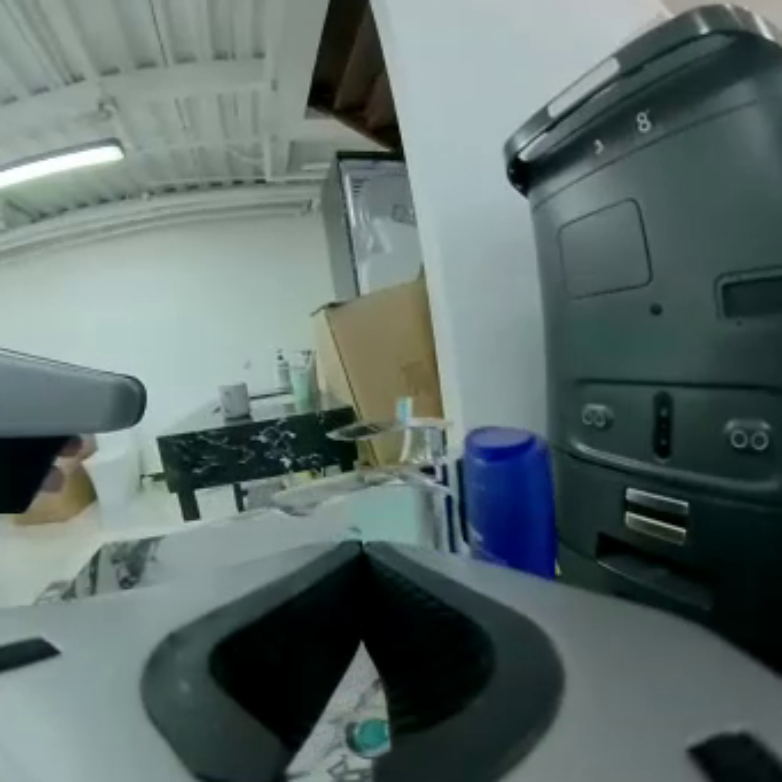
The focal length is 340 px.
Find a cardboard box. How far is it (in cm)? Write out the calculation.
Position in the image: (377, 342)
Opposite edges: (367, 298), (384, 418)
Size in pixels = √((384 − 367)² + (418 − 298)²) = 121 px
True size ≈ 30.2 cm
Distance = focal length × true size / size in pixels = 340 × 30.2 / 121 = 84.9 cm
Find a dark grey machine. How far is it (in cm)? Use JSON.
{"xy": [645, 301], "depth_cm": 38.4}
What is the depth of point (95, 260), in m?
2.787
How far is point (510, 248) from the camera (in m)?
0.759
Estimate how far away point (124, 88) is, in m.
1.455
